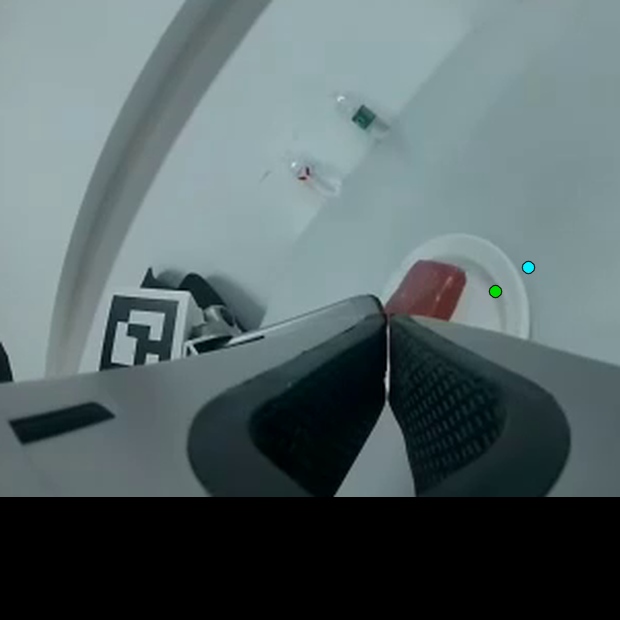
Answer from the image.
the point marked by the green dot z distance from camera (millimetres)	176
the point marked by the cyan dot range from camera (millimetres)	168
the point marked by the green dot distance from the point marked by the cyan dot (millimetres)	27
